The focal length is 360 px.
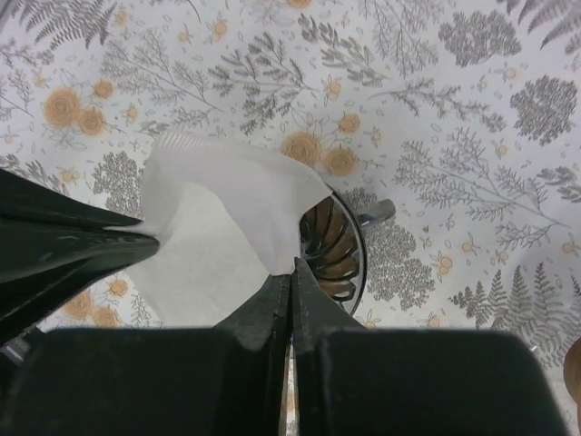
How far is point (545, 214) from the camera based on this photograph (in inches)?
12.89

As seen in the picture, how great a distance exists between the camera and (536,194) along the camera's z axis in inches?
12.93

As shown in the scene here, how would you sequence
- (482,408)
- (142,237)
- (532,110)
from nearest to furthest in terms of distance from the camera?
(482,408)
(142,237)
(532,110)

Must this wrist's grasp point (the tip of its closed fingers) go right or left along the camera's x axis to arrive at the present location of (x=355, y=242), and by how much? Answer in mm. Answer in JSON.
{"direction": "right", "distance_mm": 35}

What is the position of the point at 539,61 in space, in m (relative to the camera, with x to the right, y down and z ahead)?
(0.229, -0.149, 0.327)

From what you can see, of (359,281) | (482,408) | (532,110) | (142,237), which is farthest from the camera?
(532,110)

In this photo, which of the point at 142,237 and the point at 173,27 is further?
the point at 173,27

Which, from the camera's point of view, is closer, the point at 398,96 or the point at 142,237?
the point at 142,237

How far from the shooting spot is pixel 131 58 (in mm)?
388

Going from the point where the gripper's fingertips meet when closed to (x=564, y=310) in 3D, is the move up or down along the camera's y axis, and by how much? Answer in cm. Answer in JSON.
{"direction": "down", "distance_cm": 6.2}

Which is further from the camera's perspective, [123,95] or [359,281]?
[123,95]

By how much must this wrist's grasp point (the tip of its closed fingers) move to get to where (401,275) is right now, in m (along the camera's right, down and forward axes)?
(0.107, 0.033, 0.198)

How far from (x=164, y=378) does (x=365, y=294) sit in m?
0.34

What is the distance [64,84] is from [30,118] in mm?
57

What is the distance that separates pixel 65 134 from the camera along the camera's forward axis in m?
0.40

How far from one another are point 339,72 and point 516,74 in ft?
0.55

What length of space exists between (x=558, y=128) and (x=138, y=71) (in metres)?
0.43

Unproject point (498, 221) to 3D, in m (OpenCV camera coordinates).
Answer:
(0.193, -0.001, 0.333)

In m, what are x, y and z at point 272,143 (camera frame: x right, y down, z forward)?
(-0.022, -0.081, 0.365)

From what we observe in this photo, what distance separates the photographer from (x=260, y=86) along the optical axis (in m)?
0.37

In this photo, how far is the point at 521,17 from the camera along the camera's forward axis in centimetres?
32.9

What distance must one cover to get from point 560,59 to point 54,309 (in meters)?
0.43

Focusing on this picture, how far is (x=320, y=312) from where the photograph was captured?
8.8 cm

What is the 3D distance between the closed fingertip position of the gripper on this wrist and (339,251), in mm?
72

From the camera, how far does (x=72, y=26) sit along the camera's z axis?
0.40 m

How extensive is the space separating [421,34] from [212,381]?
1.282 feet

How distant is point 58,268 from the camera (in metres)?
0.12
